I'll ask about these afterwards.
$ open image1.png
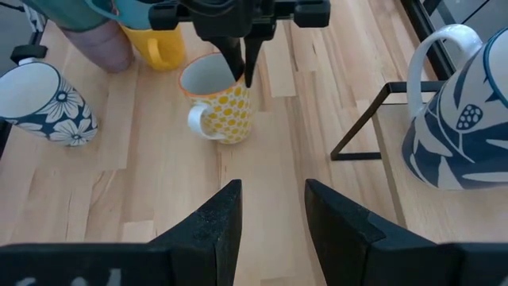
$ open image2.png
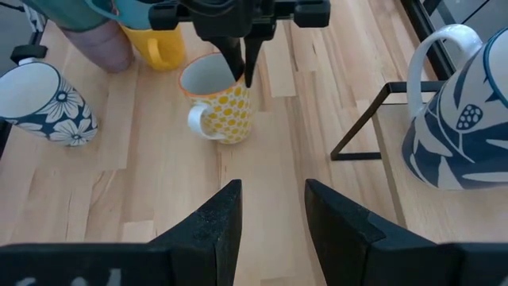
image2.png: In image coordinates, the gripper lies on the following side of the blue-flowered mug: right.
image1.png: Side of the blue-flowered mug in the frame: left.
